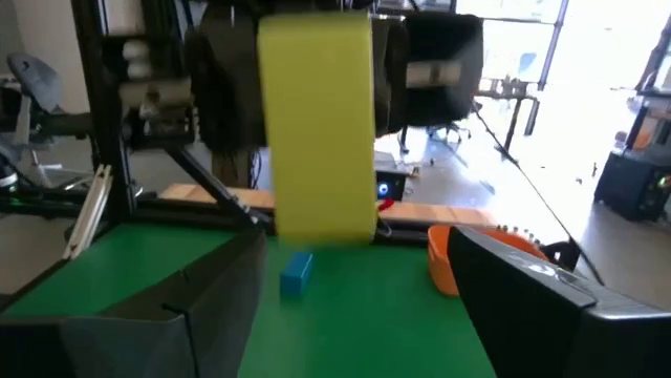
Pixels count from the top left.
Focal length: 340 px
In which direction and by how much should the end effector translate sideways to align with the blue block at x=295, y=274? left: 2.4 inches
What distance along the pointing axis separates the jaws from the blue block at x=295, y=274? 11.0 inches
Could you estimate how far the yellow block at x=331, y=117 is from the fingertips of the gripper? 1.8 inches
Is moving up or moving down in the wrist cam view what aims the gripper at the blue block at x=295, y=274? down
